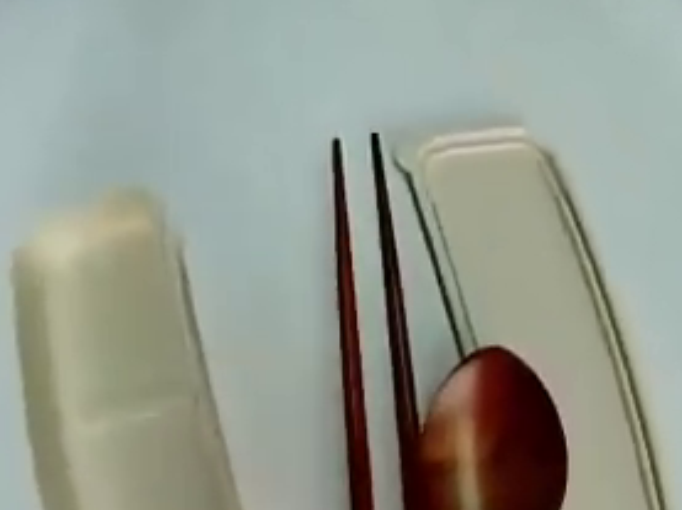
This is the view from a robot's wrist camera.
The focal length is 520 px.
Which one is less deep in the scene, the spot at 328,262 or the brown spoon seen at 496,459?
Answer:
The brown spoon seen at 496,459, I think.
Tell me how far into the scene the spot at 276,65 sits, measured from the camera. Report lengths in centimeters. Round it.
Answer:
I'd say 20 cm.
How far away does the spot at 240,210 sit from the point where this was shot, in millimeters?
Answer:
170 mm.
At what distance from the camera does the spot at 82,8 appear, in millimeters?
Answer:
I'd say 216 mm.
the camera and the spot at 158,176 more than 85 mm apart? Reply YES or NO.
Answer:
YES.
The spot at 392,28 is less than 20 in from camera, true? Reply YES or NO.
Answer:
YES.
